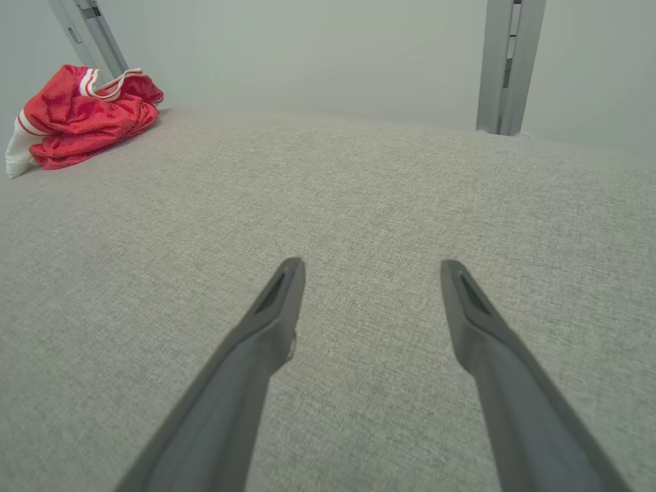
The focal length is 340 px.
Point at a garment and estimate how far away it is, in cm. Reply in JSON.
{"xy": [77, 118], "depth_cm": 39.2}
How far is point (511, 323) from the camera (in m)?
0.160
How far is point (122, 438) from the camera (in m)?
0.148
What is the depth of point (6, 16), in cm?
67.7
